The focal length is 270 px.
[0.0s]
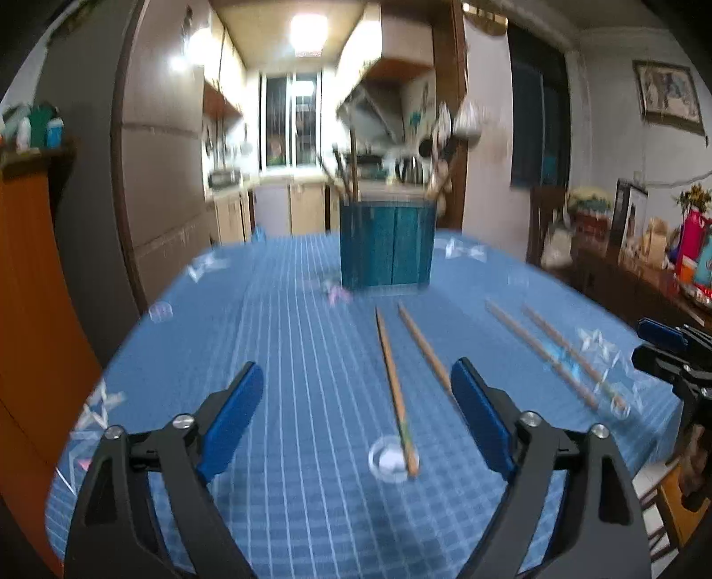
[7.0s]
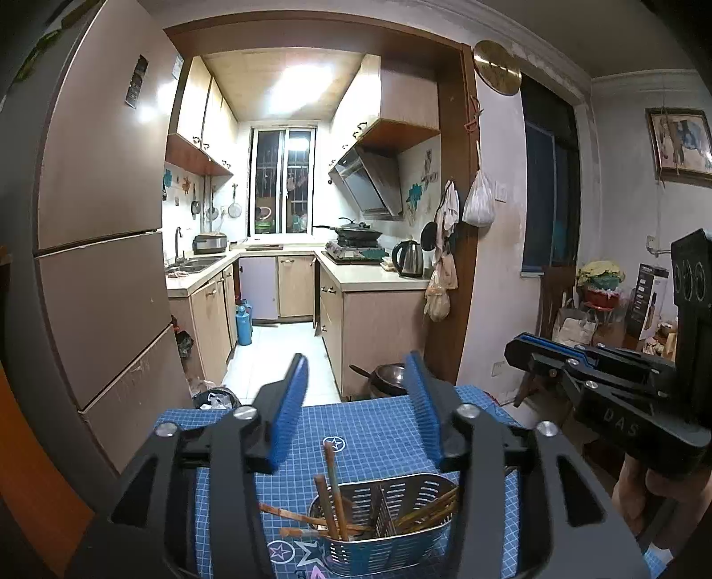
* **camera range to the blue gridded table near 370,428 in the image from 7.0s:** 0.50 meters
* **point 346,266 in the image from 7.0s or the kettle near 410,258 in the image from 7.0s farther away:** point 346,266 in the image from 7.0s
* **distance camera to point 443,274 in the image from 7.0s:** 1.29 meters
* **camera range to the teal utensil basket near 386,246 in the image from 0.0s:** 0.38 meters
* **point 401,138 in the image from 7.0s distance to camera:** 1.52 meters
